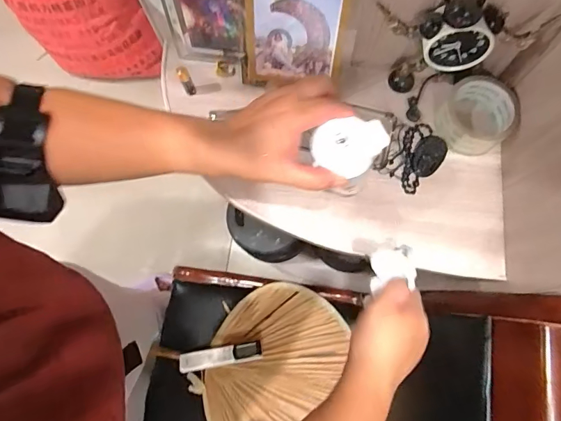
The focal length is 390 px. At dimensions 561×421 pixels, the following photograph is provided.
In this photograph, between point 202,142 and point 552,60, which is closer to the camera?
point 202,142

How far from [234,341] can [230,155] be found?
1.761 ft

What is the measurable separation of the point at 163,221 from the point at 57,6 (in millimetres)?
710

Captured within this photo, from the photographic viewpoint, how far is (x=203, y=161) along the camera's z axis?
1.126 ft

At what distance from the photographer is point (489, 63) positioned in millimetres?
483

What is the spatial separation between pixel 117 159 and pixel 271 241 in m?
0.662

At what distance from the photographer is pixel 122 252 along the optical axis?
1.333 m

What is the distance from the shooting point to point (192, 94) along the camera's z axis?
0.523 meters

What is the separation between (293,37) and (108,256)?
110.8 cm

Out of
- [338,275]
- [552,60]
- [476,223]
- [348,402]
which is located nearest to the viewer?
[348,402]

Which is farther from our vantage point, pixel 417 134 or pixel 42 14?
pixel 42 14

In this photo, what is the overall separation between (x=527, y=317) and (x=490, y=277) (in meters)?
0.079

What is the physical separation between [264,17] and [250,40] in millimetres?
40

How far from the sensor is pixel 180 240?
1.320 meters

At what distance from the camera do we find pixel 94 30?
3.999ft

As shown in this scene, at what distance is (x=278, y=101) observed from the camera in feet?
1.090

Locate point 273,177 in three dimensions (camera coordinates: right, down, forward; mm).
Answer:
(-6, -30, 340)

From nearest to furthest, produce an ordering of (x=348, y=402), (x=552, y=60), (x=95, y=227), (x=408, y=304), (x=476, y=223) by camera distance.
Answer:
1. (x=348, y=402)
2. (x=408, y=304)
3. (x=552, y=60)
4. (x=476, y=223)
5. (x=95, y=227)

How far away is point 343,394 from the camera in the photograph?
32.5 cm

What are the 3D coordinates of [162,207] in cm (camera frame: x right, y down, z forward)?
(-40.4, -1.4, 136.9)

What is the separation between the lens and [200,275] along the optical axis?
0.822 meters

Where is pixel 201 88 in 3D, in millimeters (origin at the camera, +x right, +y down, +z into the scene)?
(-107, -166, 526)

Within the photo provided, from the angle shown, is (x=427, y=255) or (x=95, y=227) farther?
(x=95, y=227)
